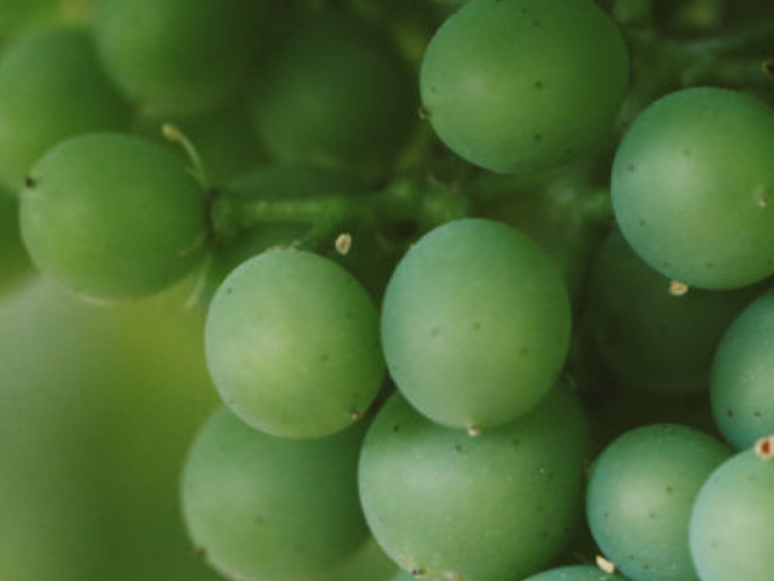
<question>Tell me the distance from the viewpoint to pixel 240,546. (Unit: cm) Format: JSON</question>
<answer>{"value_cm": 15.6}</answer>
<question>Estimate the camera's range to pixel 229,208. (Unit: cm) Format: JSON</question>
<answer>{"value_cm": 15.7}</answer>
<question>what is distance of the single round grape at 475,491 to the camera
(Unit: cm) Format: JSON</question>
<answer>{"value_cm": 14.5}</answer>
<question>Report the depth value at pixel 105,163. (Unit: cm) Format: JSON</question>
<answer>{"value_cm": 15.3}</answer>
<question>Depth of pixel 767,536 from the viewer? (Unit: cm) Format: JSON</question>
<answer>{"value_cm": 13.6}</answer>
